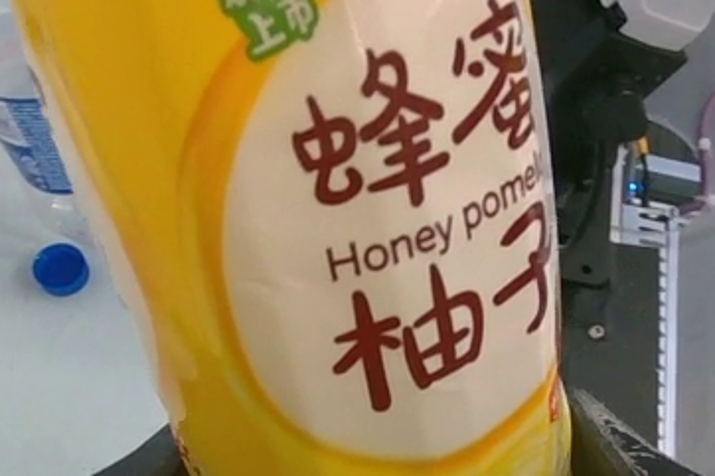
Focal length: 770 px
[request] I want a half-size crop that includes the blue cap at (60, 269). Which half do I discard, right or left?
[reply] right
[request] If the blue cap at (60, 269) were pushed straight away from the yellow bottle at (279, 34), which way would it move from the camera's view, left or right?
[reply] left
